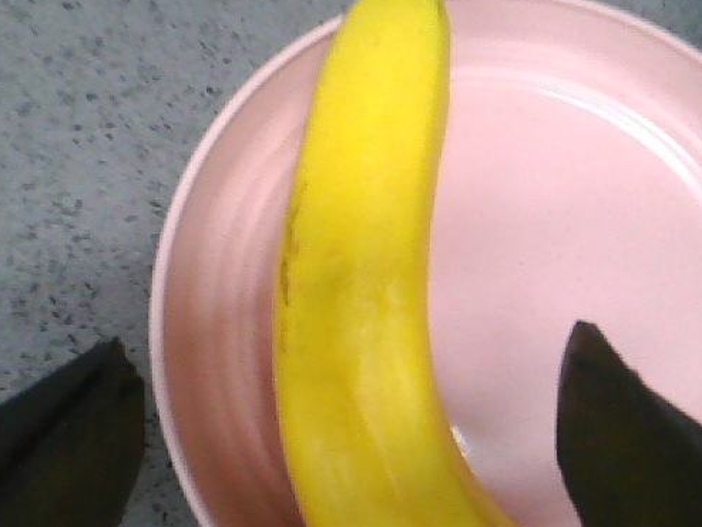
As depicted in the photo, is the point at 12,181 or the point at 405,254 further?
the point at 12,181

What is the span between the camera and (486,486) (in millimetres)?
194

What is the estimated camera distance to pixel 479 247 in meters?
0.21

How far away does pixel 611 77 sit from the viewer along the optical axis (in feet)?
0.73

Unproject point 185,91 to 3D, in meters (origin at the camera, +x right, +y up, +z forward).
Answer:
(-0.052, 0.054, 0.219)

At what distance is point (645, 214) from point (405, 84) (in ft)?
0.32

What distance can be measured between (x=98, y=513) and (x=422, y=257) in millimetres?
94

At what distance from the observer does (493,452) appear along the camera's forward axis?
19.7cm

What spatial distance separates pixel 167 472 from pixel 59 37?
0.450ft

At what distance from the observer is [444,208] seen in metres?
0.22

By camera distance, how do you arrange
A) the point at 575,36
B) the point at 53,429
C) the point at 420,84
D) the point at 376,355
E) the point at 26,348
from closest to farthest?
1. the point at 53,429
2. the point at 376,355
3. the point at 420,84
4. the point at 26,348
5. the point at 575,36

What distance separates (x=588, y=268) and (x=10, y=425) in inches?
6.86

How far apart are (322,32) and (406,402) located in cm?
11.0

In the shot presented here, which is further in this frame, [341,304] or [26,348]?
[26,348]

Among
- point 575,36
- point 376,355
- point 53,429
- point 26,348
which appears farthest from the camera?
point 575,36

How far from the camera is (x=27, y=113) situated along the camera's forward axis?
0.700ft

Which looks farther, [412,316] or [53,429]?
[412,316]

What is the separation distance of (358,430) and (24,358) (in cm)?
10.3

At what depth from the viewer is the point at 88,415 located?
9.2 cm

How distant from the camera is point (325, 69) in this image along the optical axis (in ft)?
0.61

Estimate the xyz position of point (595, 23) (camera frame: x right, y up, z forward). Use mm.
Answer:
(77, 75, 216)

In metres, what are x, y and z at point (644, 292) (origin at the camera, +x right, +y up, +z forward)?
(0.090, -0.009, 0.213)

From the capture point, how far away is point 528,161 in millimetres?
222
